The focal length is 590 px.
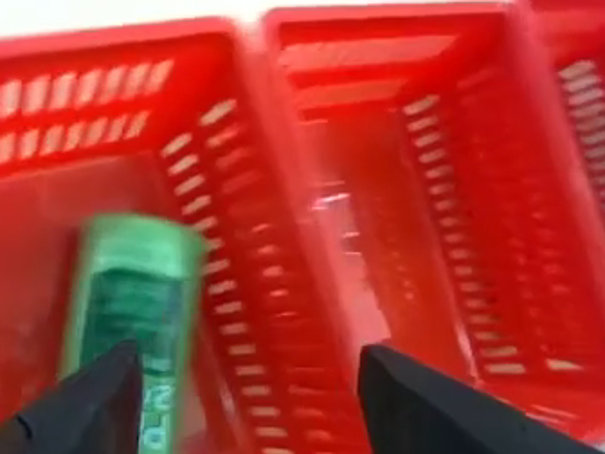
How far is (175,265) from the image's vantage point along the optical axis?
0.531ft

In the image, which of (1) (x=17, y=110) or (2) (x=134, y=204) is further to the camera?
(2) (x=134, y=204)

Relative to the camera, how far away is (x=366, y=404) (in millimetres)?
106

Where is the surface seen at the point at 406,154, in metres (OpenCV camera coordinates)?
(0.042, -0.031, 0.262)

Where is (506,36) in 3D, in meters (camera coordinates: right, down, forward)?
(0.070, -0.067, 0.226)

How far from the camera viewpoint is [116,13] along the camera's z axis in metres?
0.206

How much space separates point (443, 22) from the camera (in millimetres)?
214

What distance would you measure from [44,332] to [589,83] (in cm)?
28.1

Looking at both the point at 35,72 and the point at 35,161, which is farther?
the point at 35,161

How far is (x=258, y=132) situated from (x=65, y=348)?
81 millimetres

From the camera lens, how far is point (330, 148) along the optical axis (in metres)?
0.242

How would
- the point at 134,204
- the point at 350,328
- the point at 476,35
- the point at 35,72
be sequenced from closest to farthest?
1. the point at 35,72
2. the point at 350,328
3. the point at 134,204
4. the point at 476,35

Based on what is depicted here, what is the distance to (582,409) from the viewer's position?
0.217 m

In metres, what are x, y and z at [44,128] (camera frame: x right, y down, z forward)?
(-0.073, -0.028, 0.157)

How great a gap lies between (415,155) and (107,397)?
20.5 centimetres

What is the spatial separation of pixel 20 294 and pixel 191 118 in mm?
75

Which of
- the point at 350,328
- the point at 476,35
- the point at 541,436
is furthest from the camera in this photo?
the point at 476,35

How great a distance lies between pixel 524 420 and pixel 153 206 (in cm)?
14.3

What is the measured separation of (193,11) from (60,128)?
87 millimetres

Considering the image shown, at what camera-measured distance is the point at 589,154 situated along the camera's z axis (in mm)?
321

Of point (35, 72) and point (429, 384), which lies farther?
point (35, 72)

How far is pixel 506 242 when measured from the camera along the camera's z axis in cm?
24.1

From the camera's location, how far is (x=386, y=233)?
0.817ft
